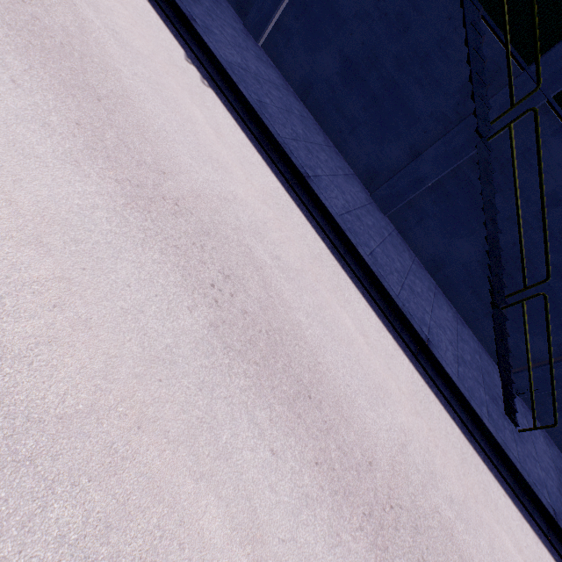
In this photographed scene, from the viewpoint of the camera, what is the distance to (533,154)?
795 cm

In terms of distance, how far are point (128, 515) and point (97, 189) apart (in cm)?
313

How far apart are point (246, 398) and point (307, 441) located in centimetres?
98

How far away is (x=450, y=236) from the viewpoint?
377 inches

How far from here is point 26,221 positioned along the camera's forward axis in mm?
2535

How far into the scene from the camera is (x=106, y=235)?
9.77 feet

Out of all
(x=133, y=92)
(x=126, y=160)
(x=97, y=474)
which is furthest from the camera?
(x=133, y=92)

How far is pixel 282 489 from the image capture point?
2863 millimetres

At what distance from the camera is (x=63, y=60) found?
385cm

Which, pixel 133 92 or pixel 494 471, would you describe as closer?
pixel 133 92

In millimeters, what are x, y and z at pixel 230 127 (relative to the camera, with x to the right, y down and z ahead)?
(-1109, -3366, 6172)

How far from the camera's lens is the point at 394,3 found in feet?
27.5

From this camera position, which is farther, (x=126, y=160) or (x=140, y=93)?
(x=140, y=93)

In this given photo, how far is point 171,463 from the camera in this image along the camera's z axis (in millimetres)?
2348

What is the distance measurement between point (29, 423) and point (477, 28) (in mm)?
9274

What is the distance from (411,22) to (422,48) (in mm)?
819

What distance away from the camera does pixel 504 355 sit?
296 inches

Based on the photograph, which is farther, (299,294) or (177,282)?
(299,294)

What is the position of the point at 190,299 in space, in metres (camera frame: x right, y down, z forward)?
(-1.05, 0.21, 3.28)

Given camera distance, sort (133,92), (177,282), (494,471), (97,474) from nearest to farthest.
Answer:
1. (97,474)
2. (177,282)
3. (133,92)
4. (494,471)

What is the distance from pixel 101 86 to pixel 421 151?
29.4 feet

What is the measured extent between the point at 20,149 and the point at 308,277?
13.6 ft

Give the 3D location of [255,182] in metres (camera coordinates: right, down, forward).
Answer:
(-0.52, -2.00, 5.68)
